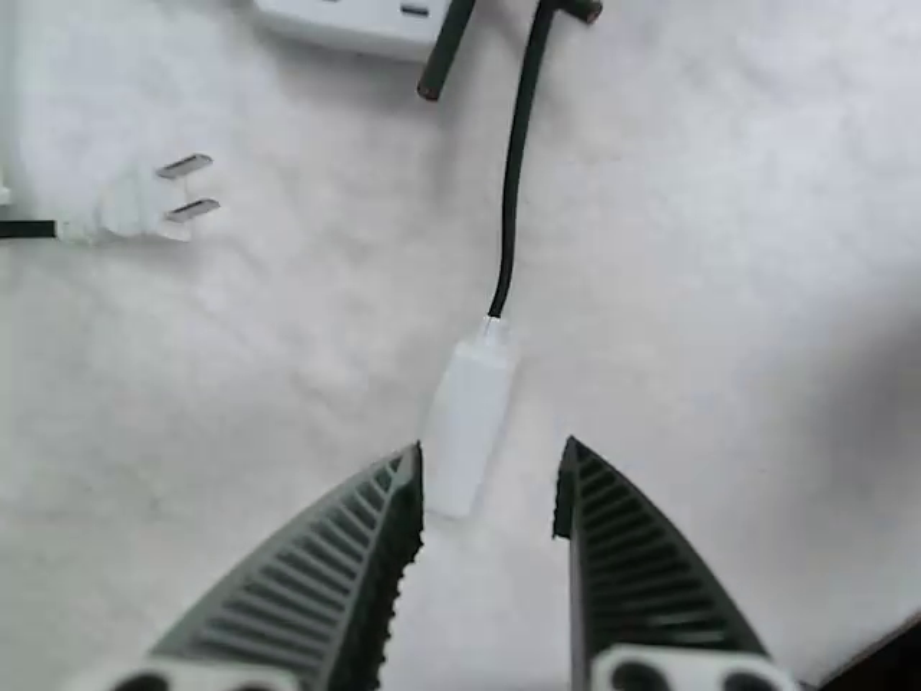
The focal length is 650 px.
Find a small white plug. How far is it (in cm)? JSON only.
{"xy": [148, 202], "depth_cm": 16.9}
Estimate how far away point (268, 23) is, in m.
0.15
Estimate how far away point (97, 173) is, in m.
0.18
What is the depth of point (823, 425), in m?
0.19
